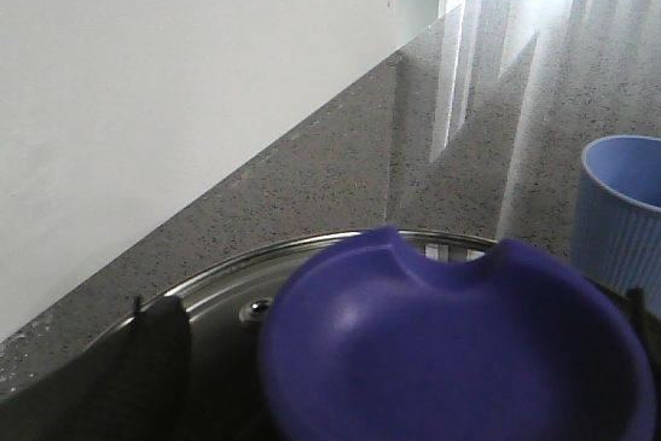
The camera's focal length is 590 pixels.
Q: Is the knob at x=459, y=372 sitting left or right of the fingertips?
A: right
